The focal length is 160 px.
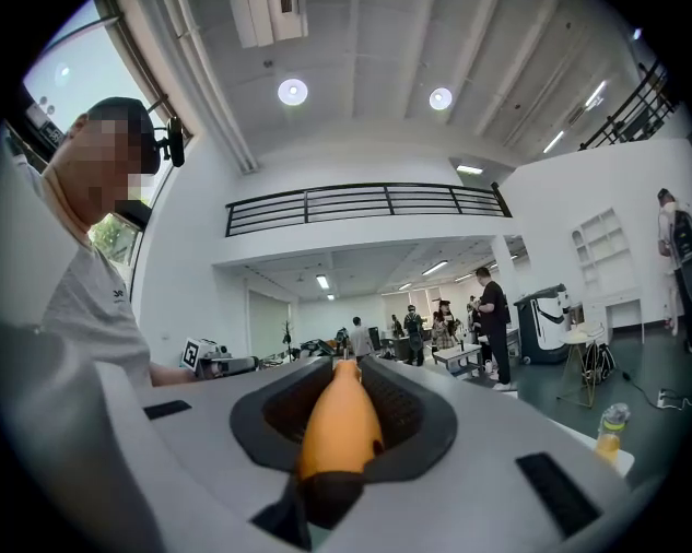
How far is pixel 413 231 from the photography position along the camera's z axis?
2526 millimetres

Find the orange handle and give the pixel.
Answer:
[338,427]

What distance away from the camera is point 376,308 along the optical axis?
21.565ft

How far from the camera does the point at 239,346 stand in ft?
9.36

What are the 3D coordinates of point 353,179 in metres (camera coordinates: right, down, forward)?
(0.153, -1.988, 3.114)

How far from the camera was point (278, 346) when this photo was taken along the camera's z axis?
4.98 m

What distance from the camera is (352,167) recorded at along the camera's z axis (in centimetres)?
319.7

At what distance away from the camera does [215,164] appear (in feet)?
7.50

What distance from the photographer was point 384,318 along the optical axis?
21.250 ft

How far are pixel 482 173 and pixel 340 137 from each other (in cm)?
547.8

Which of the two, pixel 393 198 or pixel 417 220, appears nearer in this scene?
pixel 417 220

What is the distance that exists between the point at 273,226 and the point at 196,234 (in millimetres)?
1277

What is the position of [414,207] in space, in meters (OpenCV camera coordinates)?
(1.303, -1.321, 2.869)

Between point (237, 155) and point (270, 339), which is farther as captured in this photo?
point (270, 339)

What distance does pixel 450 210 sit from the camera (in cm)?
291.8

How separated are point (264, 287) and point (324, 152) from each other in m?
3.75

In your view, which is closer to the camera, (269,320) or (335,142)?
(335,142)

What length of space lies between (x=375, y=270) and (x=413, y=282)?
2.44 m
